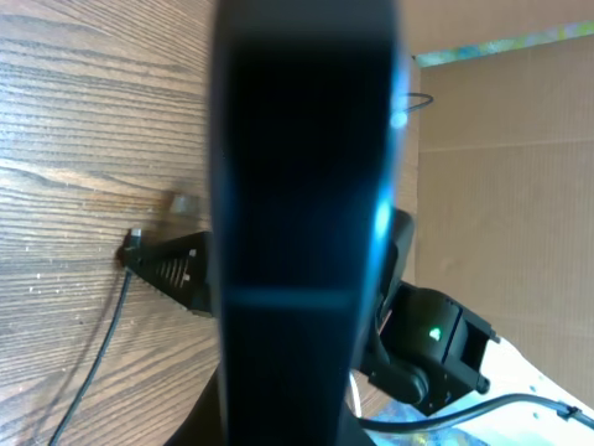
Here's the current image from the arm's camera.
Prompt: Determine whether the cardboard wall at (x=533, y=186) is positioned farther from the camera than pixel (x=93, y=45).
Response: yes

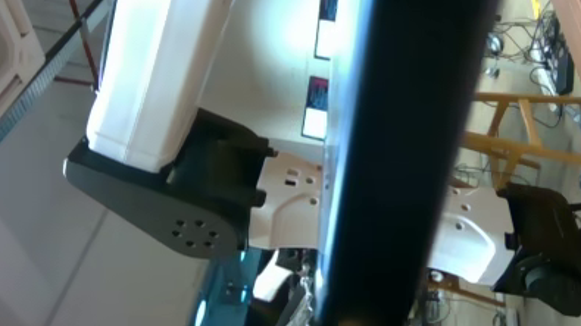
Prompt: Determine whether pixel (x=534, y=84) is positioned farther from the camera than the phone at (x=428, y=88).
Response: yes

